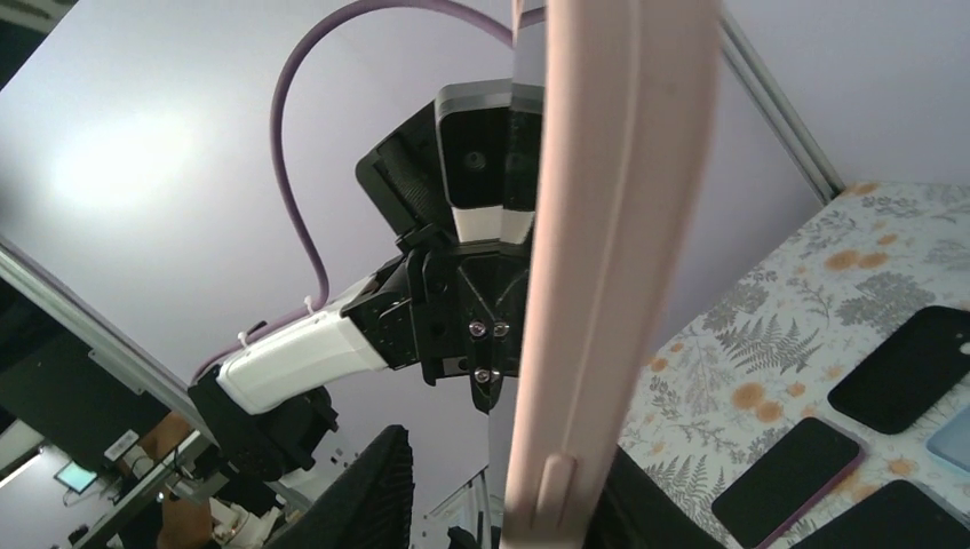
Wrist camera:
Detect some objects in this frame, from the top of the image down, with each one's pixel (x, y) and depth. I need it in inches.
1. black smartphone: [898, 382], 18.7 in
2. black smartphone: [813, 456], 18.8 in

